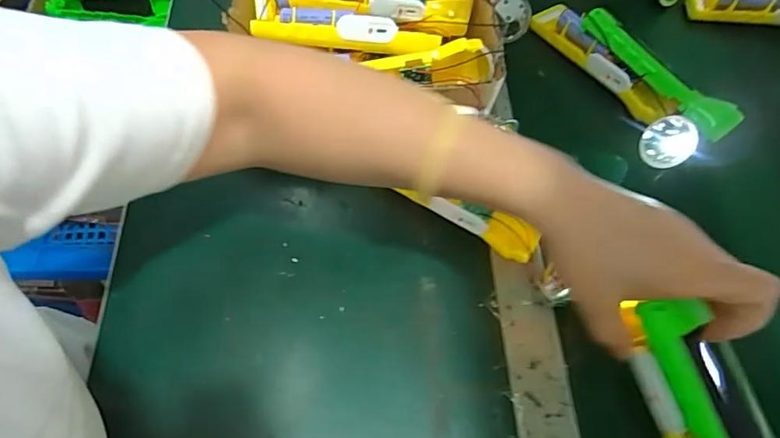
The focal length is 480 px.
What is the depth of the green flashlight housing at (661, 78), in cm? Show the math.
Opposite edges: (596, 8), (731, 132)
Actual span ≈ 16.8 cm
Span in pixels = √((731 − 596)² + (132 − 8)²) = 183 px
Distance = focal length × actual span ÷ span in pixels = 480 × 16.8 ÷ 183 = 44.1 cm
